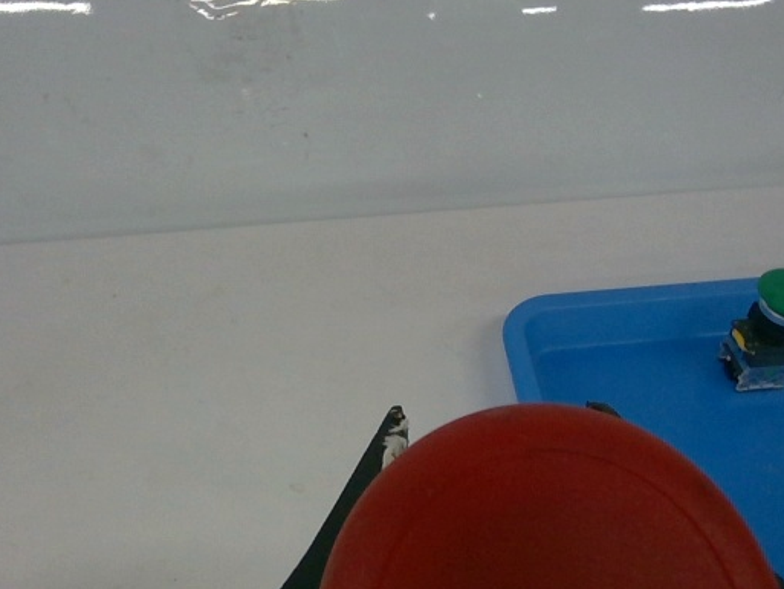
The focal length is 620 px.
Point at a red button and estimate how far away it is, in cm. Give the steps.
Pixel: (553, 530)
Endpoints: (344, 523), (746, 523)
Span in the image = 746 - 344 = 402 px
Physical span ~ 4.5 cm
Depth = focal length * physical span / span in the image = 620 * 4.5 / 402 = 6.9 cm
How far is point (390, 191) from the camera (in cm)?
53.3
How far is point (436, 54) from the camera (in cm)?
48.5
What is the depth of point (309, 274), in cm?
46.5
